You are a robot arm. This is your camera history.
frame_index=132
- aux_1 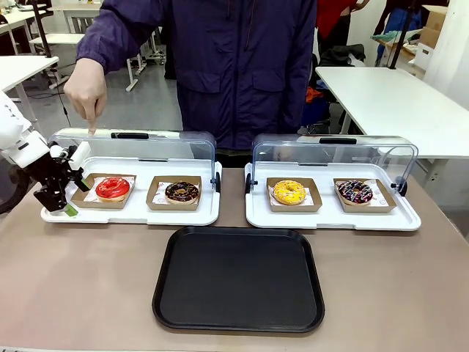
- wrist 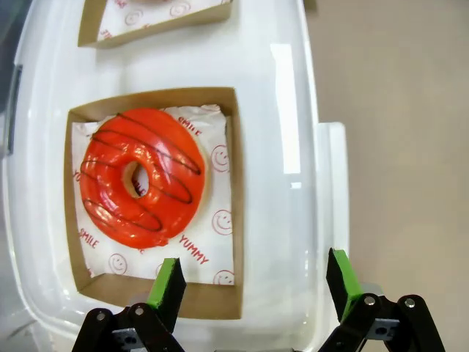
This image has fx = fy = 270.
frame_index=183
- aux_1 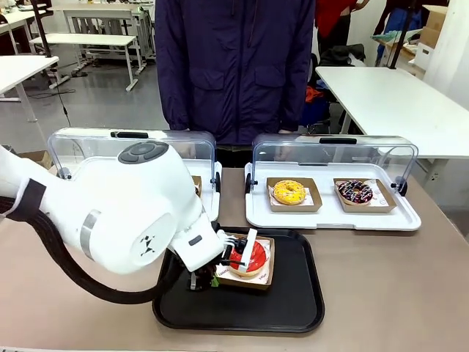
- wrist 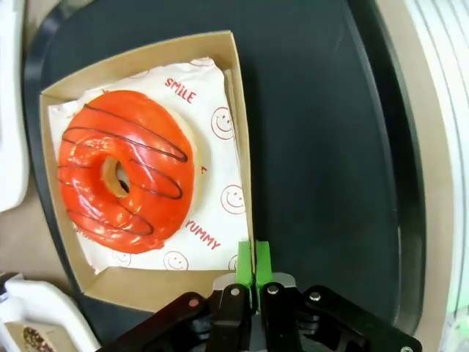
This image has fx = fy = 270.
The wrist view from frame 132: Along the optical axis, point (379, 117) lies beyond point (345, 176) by 23 millimeters.
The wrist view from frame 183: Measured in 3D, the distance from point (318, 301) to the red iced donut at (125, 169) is 112 millimeters.
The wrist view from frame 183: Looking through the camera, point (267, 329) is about 78 millimeters away.
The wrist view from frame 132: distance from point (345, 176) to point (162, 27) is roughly 171 millimeters
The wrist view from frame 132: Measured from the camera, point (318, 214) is 153 millimeters away.
